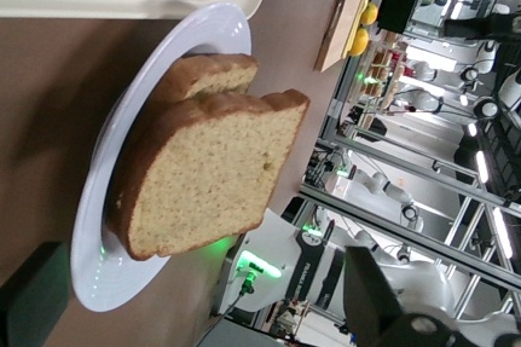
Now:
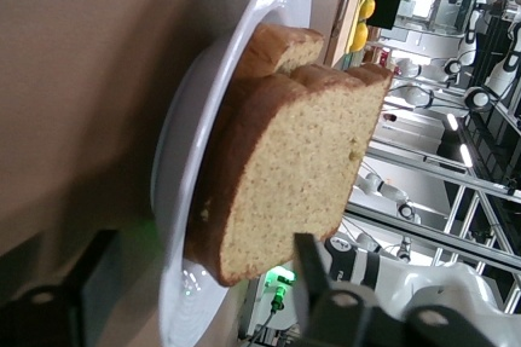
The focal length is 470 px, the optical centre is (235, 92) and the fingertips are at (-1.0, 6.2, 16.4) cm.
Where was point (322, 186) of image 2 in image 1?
[233, 189]
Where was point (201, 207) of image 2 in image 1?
[116, 198]
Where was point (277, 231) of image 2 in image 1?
[187, 222]
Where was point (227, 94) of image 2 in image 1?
[141, 115]
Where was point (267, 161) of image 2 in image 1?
[169, 168]
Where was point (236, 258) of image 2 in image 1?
[145, 239]
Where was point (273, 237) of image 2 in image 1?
[183, 226]
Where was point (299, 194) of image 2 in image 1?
[207, 194]
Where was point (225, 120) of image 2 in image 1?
[139, 134]
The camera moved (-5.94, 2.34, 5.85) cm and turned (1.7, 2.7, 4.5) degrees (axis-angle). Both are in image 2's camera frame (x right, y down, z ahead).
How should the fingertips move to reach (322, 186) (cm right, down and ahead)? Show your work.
Match in image 1: (233, 189)
Lens distortion: small
Without the rotation = (233, 189) rotated by (-1.7, -2.7, -4.5) degrees = (219, 204)
Shift in x = 219 - 322 = -103 px
Pixels from centre = 219 - 235 = -16 px
Depth = (focal length · move right - pixels from centre · move ahead) / shift = (470 · (-5.94) - (-16) · 5.85) / (-103) = (-2791.8 - (-93.6)) / (-103) = -2698.2 / (-103) = 26.2 cm
Right of the camera = (x - centre x) · depth / focal length = (322 - 235) · 26.2 / 470 = 4.8 cm
Down from the camera = (y - centre y) · depth / focal length = (186 - 92) · 26.2 / 470 = 5.2 cm
From the fingertips = (right, down, depth) - fingertips = (4.8, 5.2, 26.2) - (-1.0, 6.2, 16.4) = (5.8, -1.0, 9.8) cm
Between the fingers? no
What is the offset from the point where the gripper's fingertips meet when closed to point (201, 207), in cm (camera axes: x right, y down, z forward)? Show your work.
Match in image 1: (116, 198)
Lens distortion: small
Without the rotation = (116, 198) rotated by (-1.7, -2.7, -4.5) degrees = (101, 224)
Shift in x = 101 - 201 = -100 px
Pixels from centre = 101 - 235 = -134 px
Depth = (focal length · move right - pixels from centre · move ahead) / shift = (470 · (-5.94) - (-134) · 5.85) / (-100) = (-2791.8 - (-783.9)) / (-100) = -2007.9 / (-100) = 20.1 cm
Right of the camera = (x - centre x) · depth / focal length = (201 - 235) · 20.1 / 470 = -1.5 cm
Down from the camera = (y - centre y) · depth / focal length = (207 - 92) · 20.1 / 470 = 4.9 cm
From the fingertips = (right, down, depth) - fingertips = (-1.5, 4.9, 20.1) - (-1.0, 6.2, 16.4) = (-0.5, -1.3, 3.7) cm
Between the fingers? no
